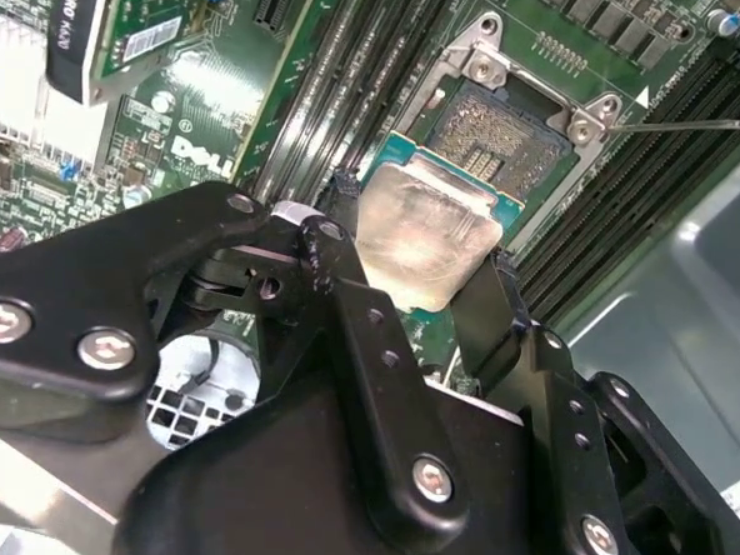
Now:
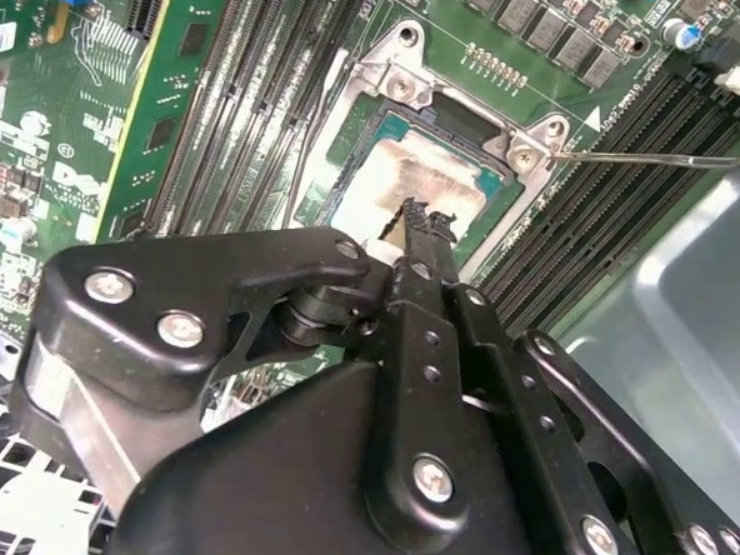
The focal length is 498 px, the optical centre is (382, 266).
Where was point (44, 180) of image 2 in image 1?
[163, 152]
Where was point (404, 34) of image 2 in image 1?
[485, 24]
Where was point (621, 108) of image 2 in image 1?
[668, 87]
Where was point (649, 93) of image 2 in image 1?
[693, 74]
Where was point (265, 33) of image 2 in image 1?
[369, 23]
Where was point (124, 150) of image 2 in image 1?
[258, 121]
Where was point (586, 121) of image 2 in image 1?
[637, 99]
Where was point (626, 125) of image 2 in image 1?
[672, 103]
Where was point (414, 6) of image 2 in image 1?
[495, 1]
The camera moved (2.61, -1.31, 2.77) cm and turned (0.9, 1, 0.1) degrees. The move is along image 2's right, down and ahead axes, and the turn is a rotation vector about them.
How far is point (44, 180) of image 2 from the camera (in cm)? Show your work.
In image 1: (163, 152)
Lens distortion: small
Without the rotation = (163, 152) rotated by (-0.9, -1, -0.1) degrees = (153, 160)
Disparity in x = 153 - 44 = 109 px
Pixels from centre = 153 - 382 = -229 px
Depth = (focal length * move right - pixels from centre * move ahead) / disparity = (498 * 2.61 - (-229) * 2.77) / 109 = (1299.78 - (-634.33)) / 109 = 1934.11 / 109 = 17.7 cm
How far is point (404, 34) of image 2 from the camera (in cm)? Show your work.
In image 1: (485, 24)
Lens distortion: small
Without the rotation = (485, 24) rotated by (-0.9, -1, -0.1) degrees = (475, 34)
Disparity in x = 475 - 404 = 71 px
Pixels from centre = 475 - 382 = 93 px
Depth = (focal length * move right - pixels from centre * move ahead) / disparity = (498 * 2.61 - 93 * 2.77) / 71 = (1299.78 - 257.61) / 71 = 1042.17 / 71 = 14.7 cm
